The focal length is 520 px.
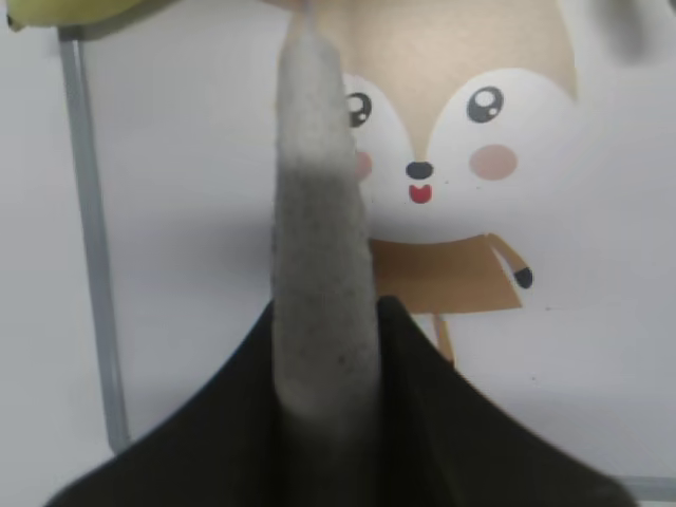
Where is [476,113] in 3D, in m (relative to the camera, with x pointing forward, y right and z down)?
(0.155, 0.041, -0.036)

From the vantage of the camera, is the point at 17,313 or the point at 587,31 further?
the point at 17,313

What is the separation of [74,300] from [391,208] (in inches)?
4.75

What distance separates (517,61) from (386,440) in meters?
0.114

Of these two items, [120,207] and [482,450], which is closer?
[482,450]

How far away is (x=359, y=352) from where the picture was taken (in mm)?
87

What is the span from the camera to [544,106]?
15.2 cm

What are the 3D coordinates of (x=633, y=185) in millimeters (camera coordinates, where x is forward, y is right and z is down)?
(153, 86, -14)

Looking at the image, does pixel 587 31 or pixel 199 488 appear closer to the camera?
pixel 199 488

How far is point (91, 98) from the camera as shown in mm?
171

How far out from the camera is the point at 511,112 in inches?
6.04

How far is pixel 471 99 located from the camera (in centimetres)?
15.4

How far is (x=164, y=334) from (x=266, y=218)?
5.8cm

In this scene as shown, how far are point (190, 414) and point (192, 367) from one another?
0.381 ft

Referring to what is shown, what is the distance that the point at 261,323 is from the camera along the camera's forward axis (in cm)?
10.5

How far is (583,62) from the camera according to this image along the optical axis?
0.148 m

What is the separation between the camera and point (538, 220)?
6.25 inches
